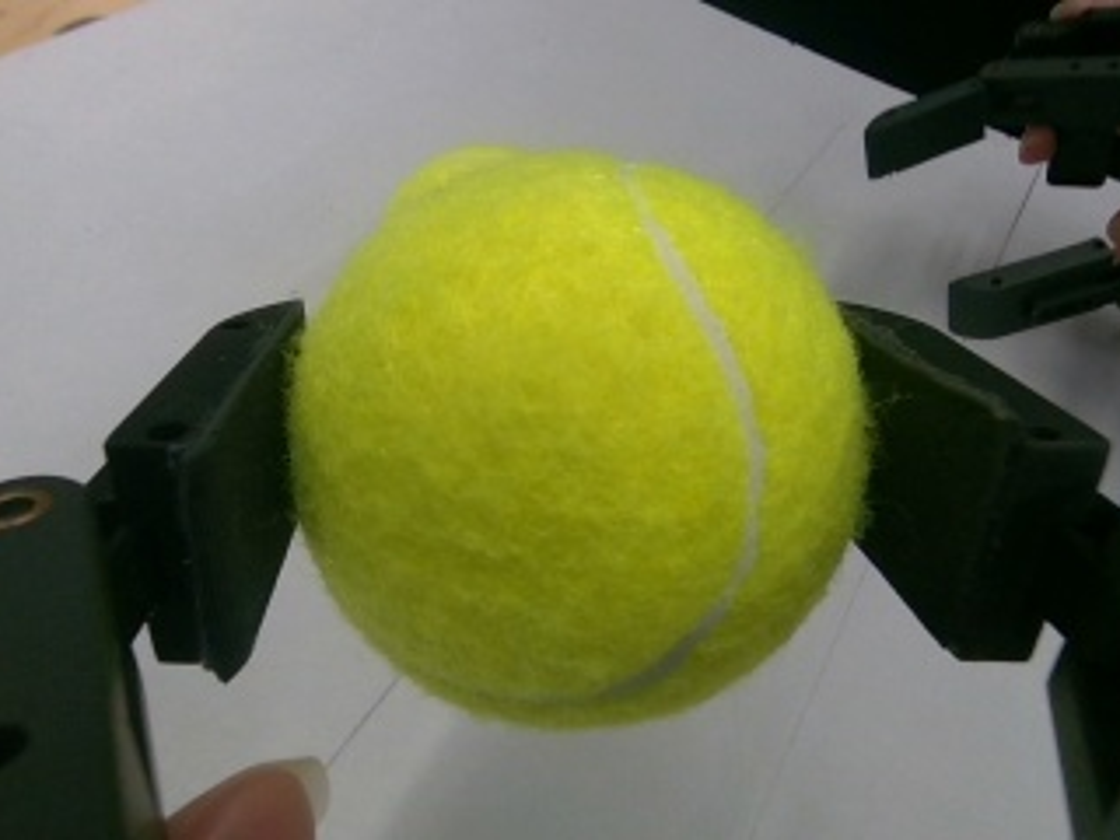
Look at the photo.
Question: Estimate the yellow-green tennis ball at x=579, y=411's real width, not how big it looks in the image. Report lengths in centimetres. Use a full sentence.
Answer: To grasp the yellow-green tennis ball at x=579, y=411, the gripper must open about 6.7 cm.

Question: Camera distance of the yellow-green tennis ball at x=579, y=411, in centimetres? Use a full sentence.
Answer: The estimated depth of the yellow-green tennis ball at x=579, y=411 from the camera is 7.3 cm.

